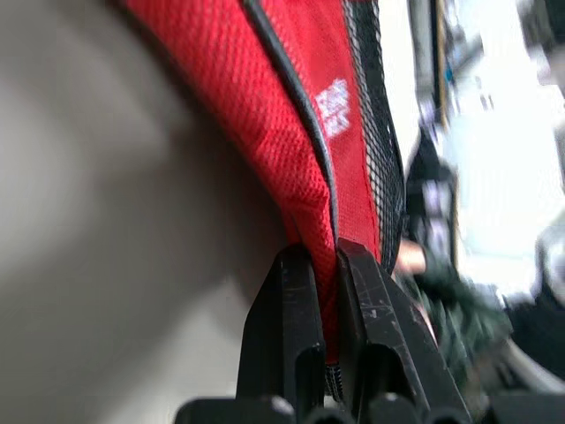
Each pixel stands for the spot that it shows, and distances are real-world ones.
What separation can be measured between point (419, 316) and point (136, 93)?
0.076 meters

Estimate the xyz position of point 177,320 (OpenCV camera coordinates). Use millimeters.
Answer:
(-28, 28, 90)

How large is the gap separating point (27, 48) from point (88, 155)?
2.1cm

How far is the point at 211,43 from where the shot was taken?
5.8cm

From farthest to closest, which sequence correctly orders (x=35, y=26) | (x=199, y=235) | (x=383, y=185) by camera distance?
(x=383, y=185) → (x=199, y=235) → (x=35, y=26)

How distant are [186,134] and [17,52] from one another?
36mm

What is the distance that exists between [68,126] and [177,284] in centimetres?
4.5

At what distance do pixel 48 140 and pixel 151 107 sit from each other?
0.023 m

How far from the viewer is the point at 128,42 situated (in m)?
0.074

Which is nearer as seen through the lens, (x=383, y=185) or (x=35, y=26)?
(x=35, y=26)

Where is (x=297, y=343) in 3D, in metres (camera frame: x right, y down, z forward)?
(0.002, 0.022, 0.058)

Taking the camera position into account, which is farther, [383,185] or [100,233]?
[383,185]

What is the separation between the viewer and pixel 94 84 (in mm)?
70

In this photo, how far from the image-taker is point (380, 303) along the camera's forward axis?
6.7cm

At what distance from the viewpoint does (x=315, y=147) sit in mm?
70

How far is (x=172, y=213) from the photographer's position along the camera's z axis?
8.6 centimetres

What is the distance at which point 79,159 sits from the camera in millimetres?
69

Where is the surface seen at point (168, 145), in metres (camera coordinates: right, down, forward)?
(-0.028, -0.017, 0.083)

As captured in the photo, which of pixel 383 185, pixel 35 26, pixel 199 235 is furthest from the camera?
pixel 383 185

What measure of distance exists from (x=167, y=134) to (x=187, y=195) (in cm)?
1.6

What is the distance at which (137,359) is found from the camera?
82 mm

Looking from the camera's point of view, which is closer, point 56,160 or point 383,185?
point 56,160

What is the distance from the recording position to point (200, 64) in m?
0.061
